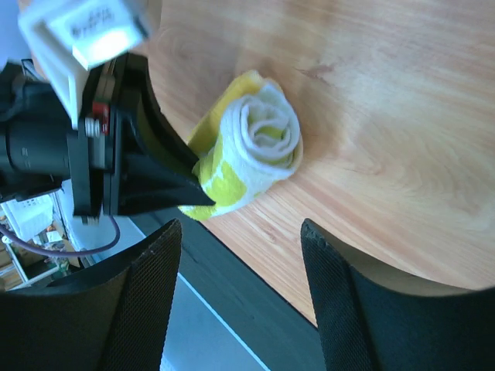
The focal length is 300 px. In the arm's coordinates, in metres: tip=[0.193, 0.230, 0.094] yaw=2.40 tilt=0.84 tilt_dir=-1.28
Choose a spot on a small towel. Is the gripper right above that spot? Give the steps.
Small towel: at (246, 142)
Going straight down, the gripper lands at: (326, 174)
Gap right in the image ~ -0.026 m
Gap up in the image ~ 0.029 m
Image right, in the arm's axes = (cos(yaw), sin(yaw)) = (cos(2.40), sin(2.40)) = (-0.737, 0.675)
Image up, in the arm's axes = (-sin(yaw), cos(yaw)) = (-0.675, -0.737)
Move = gap right * image right + gap up * image up = -0.026 * (-0.737, 0.675) + 0.029 * (-0.675, -0.737) = (0.000, -0.039) m
Goal = tip + move = (0.193, 0.230) + (0.000, -0.039) = (0.193, 0.191) m
Length of the move = sqrt(0.000**2 + (-0.039)**2) = 0.039 m
Lined up (within 0.02 m)? 0.039 >= 0.02, so no
